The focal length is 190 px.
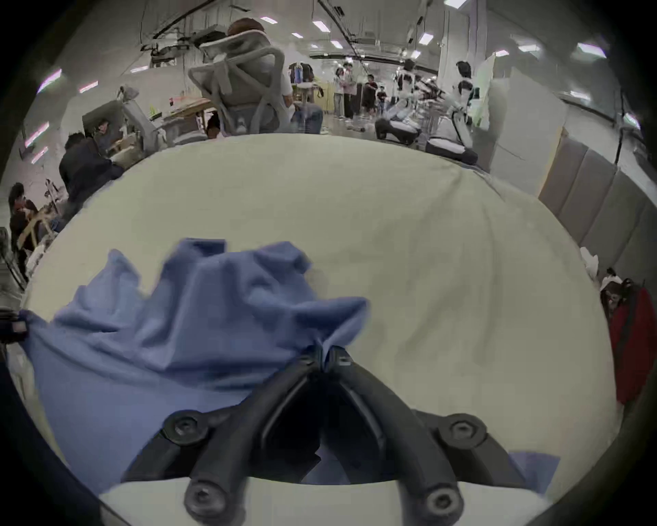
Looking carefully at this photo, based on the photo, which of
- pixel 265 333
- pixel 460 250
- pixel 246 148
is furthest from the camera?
pixel 246 148

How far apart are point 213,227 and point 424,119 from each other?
3685 mm

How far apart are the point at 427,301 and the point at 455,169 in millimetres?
548

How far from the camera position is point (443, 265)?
0.19m

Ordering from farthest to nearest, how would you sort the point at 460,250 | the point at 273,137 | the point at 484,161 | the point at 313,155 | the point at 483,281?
the point at 484,161
the point at 273,137
the point at 313,155
the point at 460,250
the point at 483,281

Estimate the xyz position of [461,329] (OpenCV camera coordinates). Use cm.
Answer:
(11.6, 5.8, 13.9)

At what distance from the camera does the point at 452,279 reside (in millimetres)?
176

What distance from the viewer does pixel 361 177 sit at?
334 mm

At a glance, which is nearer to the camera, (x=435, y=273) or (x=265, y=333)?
(x=265, y=333)

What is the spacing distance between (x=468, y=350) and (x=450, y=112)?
9.368 ft

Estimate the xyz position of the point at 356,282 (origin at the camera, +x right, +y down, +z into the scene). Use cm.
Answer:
(2.5, 1.7, 17.2)

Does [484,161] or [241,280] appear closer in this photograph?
[241,280]

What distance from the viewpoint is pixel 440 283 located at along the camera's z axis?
17.2cm

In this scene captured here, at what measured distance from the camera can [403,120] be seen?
8.577 ft

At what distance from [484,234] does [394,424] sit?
0.31m

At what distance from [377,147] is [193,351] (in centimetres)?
65.0

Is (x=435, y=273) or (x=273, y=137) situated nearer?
(x=435, y=273)

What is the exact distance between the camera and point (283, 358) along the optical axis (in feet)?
0.35

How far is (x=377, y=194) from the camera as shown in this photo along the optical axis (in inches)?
11.37

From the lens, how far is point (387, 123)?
8.249 feet

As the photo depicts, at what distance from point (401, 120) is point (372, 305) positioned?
3707mm

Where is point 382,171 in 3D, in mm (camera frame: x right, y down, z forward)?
(112, -189, 364)

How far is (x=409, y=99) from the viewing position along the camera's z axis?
7.021 ft
